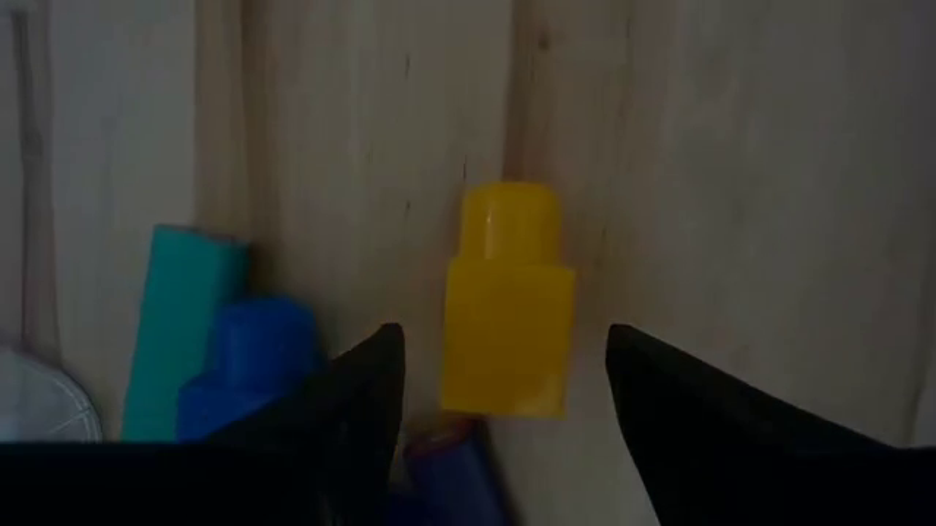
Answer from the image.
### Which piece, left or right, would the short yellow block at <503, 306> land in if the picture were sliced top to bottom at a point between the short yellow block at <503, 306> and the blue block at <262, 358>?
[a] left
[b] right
b

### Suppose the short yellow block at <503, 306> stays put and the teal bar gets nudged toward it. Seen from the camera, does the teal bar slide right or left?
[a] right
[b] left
a

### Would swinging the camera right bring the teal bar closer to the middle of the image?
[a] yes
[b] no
b

